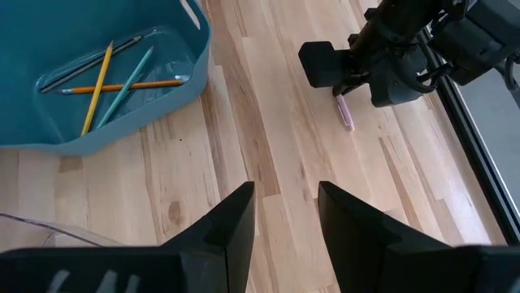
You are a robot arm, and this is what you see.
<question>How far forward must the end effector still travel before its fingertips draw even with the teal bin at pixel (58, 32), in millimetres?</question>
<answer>302 millimetres ahead.</answer>
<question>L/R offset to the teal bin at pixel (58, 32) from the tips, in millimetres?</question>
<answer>Approximately 299 millimetres to the left.</answer>
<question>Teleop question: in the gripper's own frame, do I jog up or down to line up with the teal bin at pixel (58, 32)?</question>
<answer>Move the gripper up.</answer>
